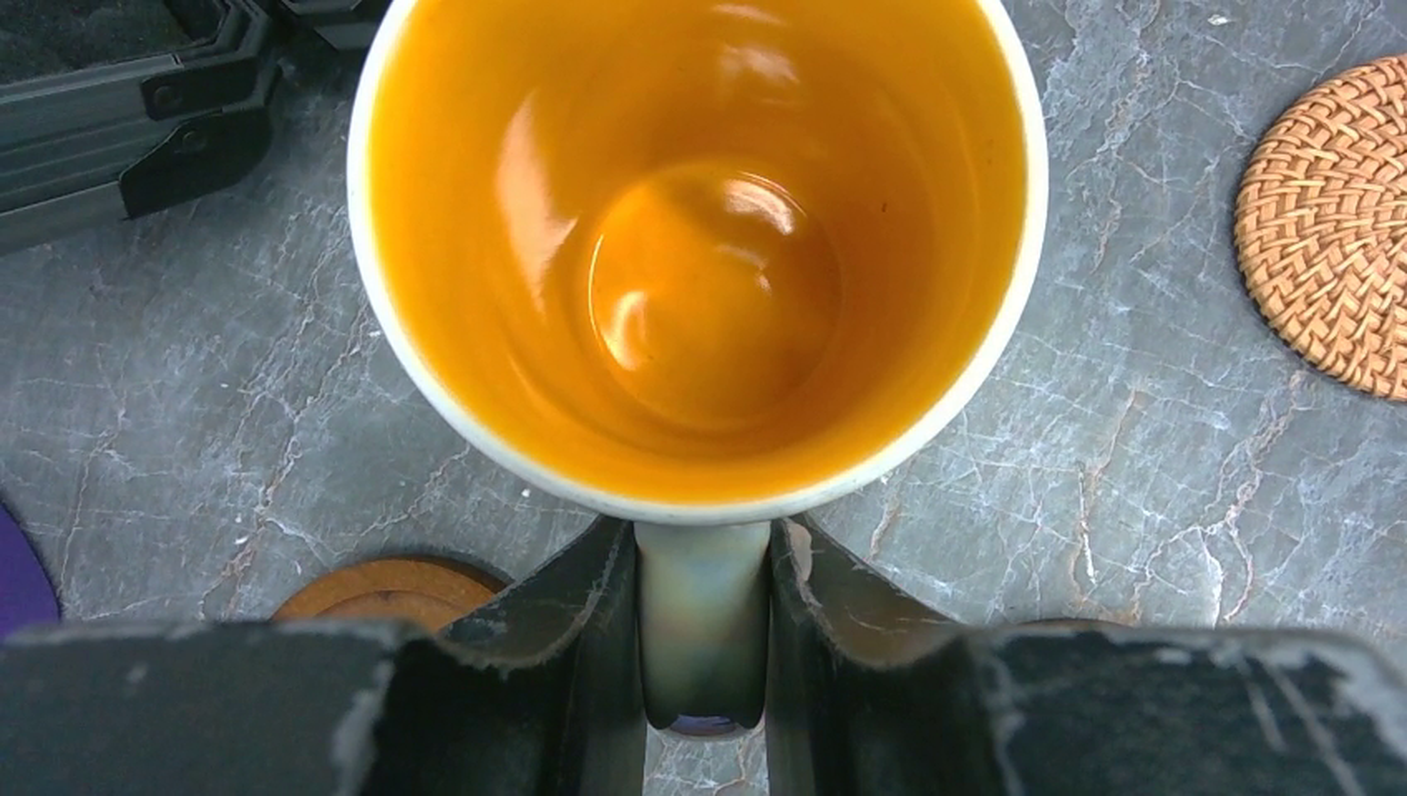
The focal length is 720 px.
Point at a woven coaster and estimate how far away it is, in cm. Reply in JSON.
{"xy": [1321, 203], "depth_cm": 20.0}
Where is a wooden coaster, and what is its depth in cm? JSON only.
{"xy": [422, 589], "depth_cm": 21.3}
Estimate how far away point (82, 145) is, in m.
0.16
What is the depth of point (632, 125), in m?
0.13
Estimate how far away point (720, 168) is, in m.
0.14
